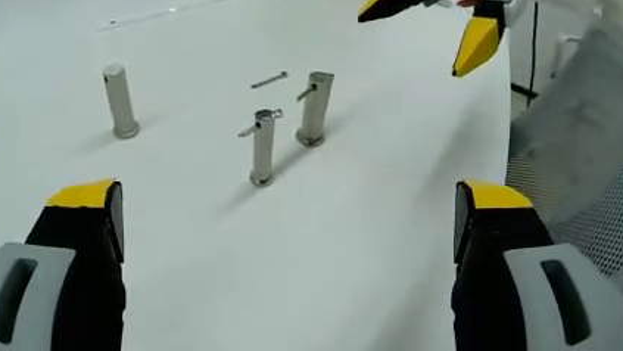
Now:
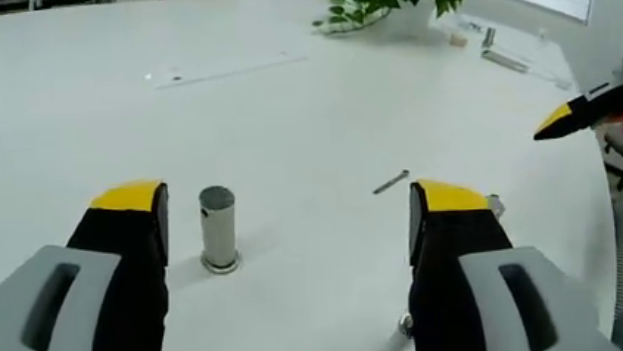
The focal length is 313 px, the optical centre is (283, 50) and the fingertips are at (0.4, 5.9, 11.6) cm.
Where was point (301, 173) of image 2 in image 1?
[197, 77]
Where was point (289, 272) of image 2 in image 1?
[173, 137]
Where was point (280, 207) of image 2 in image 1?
[176, 98]
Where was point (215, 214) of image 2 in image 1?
[112, 79]
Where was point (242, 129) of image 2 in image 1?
[159, 52]
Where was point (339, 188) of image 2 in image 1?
[224, 84]
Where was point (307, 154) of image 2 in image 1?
[205, 64]
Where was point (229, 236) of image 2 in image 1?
[125, 103]
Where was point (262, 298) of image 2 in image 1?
[151, 153]
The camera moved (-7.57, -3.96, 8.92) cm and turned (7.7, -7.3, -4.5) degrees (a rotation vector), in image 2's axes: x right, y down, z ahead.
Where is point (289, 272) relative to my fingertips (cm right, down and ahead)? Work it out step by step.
Same point in image 1: (173, 137)
Lens distortion: too large to triangulate
Depth by eye: about 16.8 cm
Right of the camera: about 0.4 cm
Down from the camera: about 14.6 cm
Offset = (right, down, depth) - fingertips = (0.4, 14.6, 16.8) - (0.4, 5.9, 11.6) = (0.0, 8.7, 5.2) cm
Between the fingers? no
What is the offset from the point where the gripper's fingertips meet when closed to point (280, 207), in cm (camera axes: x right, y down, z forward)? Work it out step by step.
Same point in image 1: (176, 98)
Lens distortion: too large to triangulate
Depth by eye: about 22.7 cm
Right of the camera: about -0.3 cm
Down from the camera: about 12.5 cm
Offset = (right, down, depth) - fingertips = (-0.3, 12.5, 22.7) - (0.4, 5.9, 11.6) = (-0.7, 6.6, 11.1) cm
Between the fingers? no
